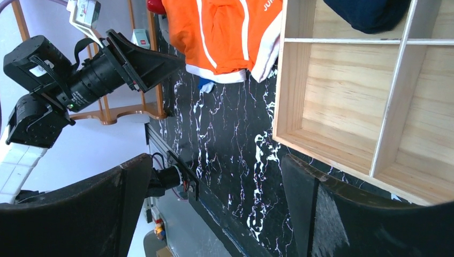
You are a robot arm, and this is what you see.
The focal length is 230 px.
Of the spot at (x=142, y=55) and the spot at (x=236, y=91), the spot at (x=236, y=91) is lower.
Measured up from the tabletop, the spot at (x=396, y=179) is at 3.4 cm.
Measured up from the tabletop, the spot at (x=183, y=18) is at 4.4 cm.
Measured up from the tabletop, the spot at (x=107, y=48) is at 18.0 cm.
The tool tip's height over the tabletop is 17.6 cm.
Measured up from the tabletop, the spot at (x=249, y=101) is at 0.0 cm.
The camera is 24.8 cm above the tabletop.
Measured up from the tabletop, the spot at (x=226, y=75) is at 2.3 cm.
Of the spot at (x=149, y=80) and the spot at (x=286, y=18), the spot at (x=286, y=18) is lower.
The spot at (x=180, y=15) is 4.7 cm above the tabletop.
